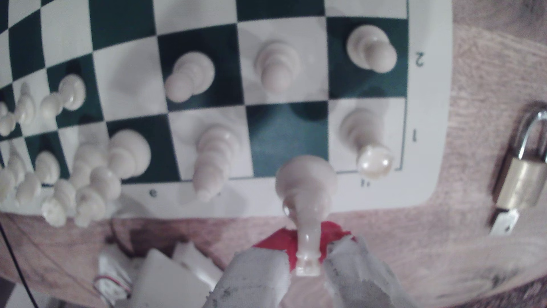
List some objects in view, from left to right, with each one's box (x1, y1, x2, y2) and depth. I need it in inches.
1. green white chessboard: [0, 0, 452, 218]; 5.6 in
2. white plastic part: [6, 148, 26, 186]; 6.3 in
3. white plastic part: [14, 94, 36, 125]; 5.6 in
4. white plastic part: [16, 172, 41, 206]; 5.5 in
5. white plastic part: [35, 151, 60, 185]; 6.3 in
6. white chess pawn: [40, 74, 86, 119]; 5.5 in
7. white chess pawn: [41, 179, 76, 227]; 4.8 in
8. white plastic part: [74, 186, 106, 228]; 4.7 in
9. white plastic part: [90, 167, 121, 201]; 5.1 in
10. white plastic part: [108, 129, 151, 179]; 6.0 in
11. white chess pawn: [165, 52, 215, 103]; 5.2 in
12. white chess pawn: [193, 125, 240, 202]; 5.8 in
13. white plastic part: [255, 42, 301, 93]; 4.8 in
14. white chess pawn: [275, 155, 338, 276]; 4.5 in
15. white chess pawn: [340, 109, 394, 180]; 5.7 in
16. white plastic part: [346, 25, 397, 73]; 4.7 in
17. brass padlock: [491, 107, 547, 234]; 6.4 in

